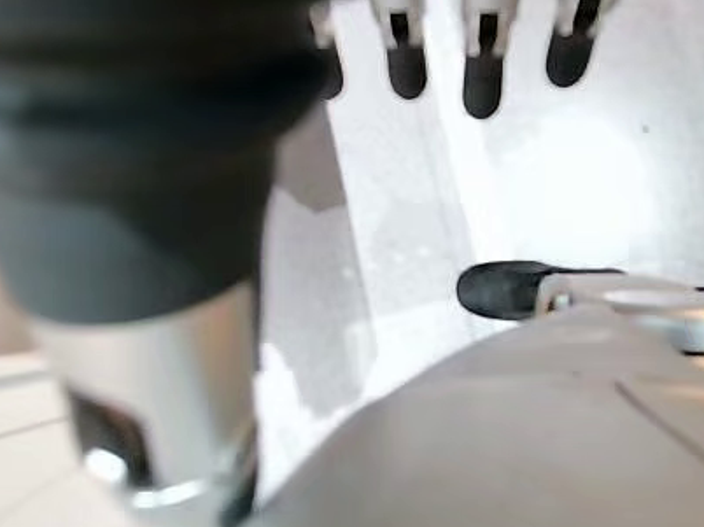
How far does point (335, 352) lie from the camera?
2.287ft

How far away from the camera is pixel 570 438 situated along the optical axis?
8.3cm

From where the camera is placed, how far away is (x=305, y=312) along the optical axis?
2.344 ft

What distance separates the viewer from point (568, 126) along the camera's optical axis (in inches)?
24.12

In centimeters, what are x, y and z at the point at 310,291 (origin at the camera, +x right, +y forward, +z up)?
(-5.1, 71.4, -3.5)

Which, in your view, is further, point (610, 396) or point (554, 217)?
point (554, 217)

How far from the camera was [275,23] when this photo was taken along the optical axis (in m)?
0.055

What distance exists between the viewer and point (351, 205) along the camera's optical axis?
701 mm

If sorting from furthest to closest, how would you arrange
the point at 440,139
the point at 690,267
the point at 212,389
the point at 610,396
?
1. the point at 440,139
2. the point at 690,267
3. the point at 610,396
4. the point at 212,389

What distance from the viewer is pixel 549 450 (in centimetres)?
8.1

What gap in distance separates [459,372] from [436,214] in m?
0.536

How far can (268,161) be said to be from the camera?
66 millimetres

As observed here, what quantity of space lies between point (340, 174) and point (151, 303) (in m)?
0.656

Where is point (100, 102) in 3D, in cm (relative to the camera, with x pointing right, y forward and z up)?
(-2.2, 5.1, 1.5)

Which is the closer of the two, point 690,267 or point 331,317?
point 690,267

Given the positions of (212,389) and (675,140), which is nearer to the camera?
(212,389)

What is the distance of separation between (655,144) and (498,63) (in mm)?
498

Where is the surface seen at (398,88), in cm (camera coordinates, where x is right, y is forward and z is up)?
(1.6, 18.2, 5.9)

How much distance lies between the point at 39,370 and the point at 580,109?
70.4 centimetres

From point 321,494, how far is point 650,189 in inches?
23.89

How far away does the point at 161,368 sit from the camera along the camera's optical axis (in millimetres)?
71

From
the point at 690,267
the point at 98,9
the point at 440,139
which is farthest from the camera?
the point at 440,139

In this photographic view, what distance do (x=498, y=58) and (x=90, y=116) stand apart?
15.6cm
